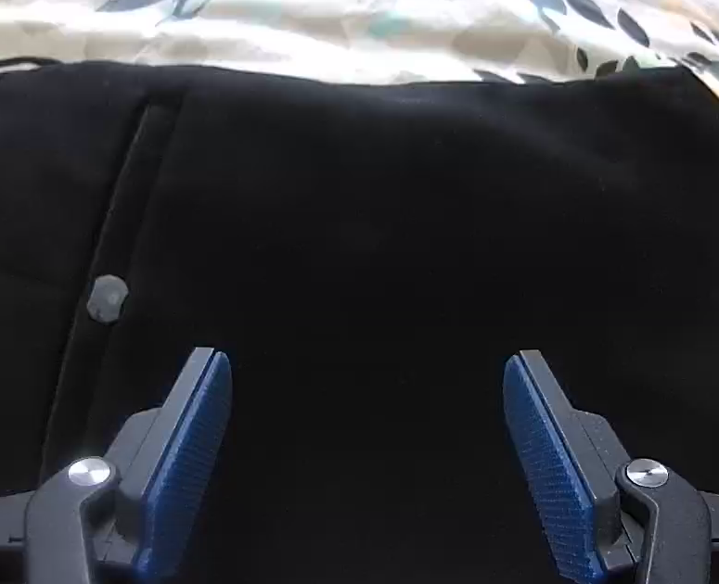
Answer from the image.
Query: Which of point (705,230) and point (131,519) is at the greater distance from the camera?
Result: point (705,230)
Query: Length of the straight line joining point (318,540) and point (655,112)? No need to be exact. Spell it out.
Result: twenty centimetres
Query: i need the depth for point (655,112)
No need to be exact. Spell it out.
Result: twenty centimetres
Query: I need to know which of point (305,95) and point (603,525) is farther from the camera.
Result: point (305,95)
